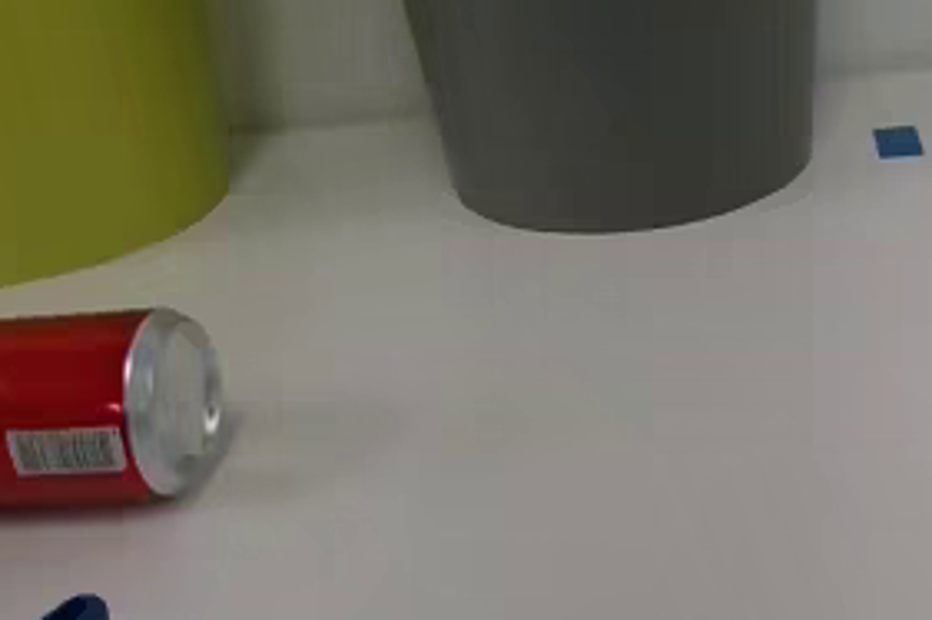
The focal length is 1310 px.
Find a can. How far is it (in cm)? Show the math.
Pixel: (121, 409)
Edges: (5, 319), (18, 504)
Span in the image = √((18 - 5)² + (504 - 319)²) = 185 px
True span ≈ 5.1 cm
Distance from the camera = focal length · true span / span in the image = 1310 · 5.1 / 185 = 36.1 cm
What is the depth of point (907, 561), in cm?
30.6
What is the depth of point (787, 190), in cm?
53.0
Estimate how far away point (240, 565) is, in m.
0.335
